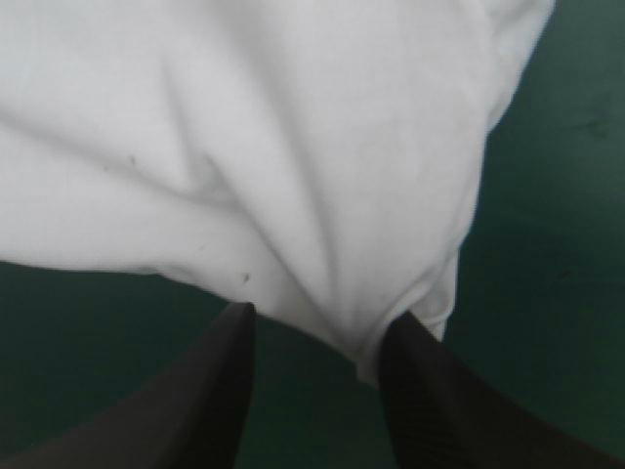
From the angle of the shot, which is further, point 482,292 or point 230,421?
point 482,292

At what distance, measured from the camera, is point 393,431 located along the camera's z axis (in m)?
0.107

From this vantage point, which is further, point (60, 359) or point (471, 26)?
point (60, 359)

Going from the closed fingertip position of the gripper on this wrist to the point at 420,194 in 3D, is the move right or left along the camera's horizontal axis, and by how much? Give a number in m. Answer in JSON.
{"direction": "right", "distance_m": 0.027}

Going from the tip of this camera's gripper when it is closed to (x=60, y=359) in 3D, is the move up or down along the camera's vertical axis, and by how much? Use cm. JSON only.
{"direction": "down", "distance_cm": 2.8}

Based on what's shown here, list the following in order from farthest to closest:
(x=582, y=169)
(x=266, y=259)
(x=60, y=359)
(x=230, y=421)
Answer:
(x=60, y=359) > (x=266, y=259) > (x=582, y=169) > (x=230, y=421)

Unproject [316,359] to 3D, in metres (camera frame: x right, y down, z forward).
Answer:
(0.002, 0.049, 0.161)

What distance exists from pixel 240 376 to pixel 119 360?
106 mm

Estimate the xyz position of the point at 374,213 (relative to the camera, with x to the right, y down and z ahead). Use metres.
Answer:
(0.016, 0.000, 0.125)

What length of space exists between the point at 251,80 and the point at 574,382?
0.123 metres

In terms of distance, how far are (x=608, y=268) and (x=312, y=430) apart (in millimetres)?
108

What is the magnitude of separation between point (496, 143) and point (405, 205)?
0.028 meters

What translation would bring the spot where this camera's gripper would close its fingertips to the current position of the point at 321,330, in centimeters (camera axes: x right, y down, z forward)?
(0.2, 0.7, 3.5)

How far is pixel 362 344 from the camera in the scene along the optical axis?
12.6 centimetres

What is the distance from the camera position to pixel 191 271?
6.45 inches

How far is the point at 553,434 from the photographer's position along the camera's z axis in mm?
68

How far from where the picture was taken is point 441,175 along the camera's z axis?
0.409ft

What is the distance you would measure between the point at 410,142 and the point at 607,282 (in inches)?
2.45

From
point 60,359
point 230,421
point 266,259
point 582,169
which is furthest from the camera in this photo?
point 60,359

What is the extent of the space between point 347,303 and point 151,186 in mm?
78

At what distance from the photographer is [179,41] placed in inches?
5.64

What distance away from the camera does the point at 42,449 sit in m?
0.062

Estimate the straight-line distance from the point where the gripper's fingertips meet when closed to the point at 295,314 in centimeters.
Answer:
3.7

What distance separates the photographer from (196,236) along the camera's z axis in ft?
0.530

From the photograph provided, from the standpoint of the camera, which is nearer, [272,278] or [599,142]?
[599,142]

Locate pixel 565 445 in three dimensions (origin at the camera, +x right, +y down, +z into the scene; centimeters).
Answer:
(3.4, 3.1, 6.6)

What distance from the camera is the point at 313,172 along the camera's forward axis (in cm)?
12.9
